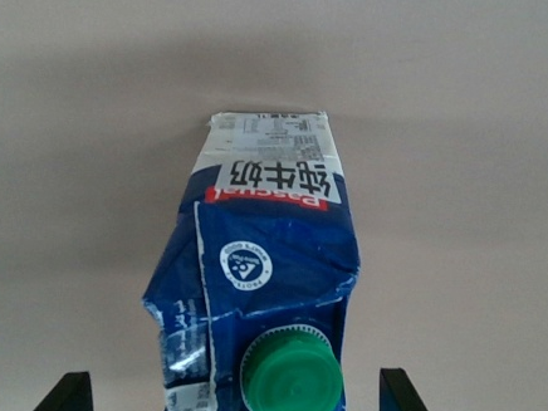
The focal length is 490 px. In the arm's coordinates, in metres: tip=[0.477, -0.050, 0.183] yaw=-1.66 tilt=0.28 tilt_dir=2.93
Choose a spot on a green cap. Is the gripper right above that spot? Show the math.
Green cap: pixel (292, 380)
Spot straight below the gripper: (236, 377)
Gap right in the image ≈ 0.019 m
Gap up in the image ≈ 0.012 m
Image right, in the arm's axes = (cos(yaw), sin(yaw)) = (cos(-1.66), sin(-1.66)) = (-0.089, -0.996)
Image up, in the arm's axes = (-sin(yaw), cos(yaw)) = (0.996, -0.089)
Move = gap right × image right + gap up × image up = 0.019 × (-0.089, -0.996) + 0.012 × (0.996, -0.089) = (0.010, -0.020) m
Target = tip + move = (0.477, -0.050) + (0.010, -0.020) = (0.487, -0.070) m
Length of the move = √(0.010² + (-0.020)²) = 0.022 m
Lined up (within 0.02 m)? 0.022 ≥ 0.02, so no
